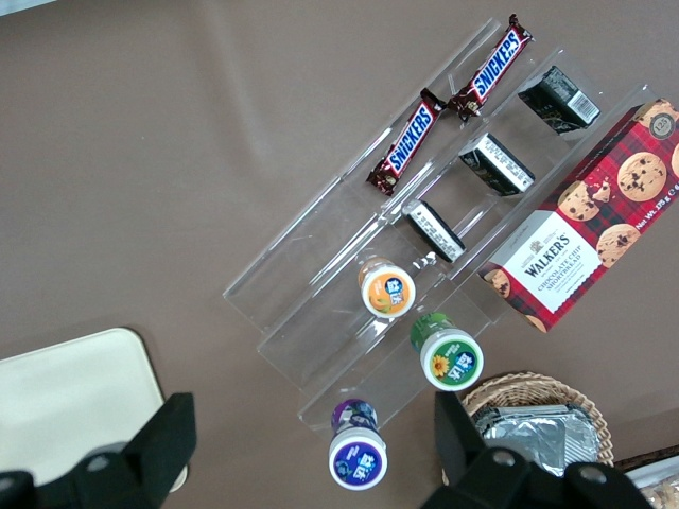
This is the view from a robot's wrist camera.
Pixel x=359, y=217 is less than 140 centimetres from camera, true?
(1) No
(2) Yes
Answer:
(2)
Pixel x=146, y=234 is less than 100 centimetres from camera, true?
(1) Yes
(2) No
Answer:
(1)
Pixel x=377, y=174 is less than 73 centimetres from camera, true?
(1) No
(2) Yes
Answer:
(2)
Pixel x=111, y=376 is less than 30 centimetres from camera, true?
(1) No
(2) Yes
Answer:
(1)
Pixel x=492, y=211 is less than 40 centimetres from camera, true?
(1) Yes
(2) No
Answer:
(2)
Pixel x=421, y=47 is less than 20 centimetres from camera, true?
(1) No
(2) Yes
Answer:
(1)
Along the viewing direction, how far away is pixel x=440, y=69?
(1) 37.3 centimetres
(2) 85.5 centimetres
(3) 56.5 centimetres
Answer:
(3)
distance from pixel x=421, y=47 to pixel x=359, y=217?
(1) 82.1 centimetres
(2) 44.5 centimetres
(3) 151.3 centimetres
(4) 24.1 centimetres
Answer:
(4)
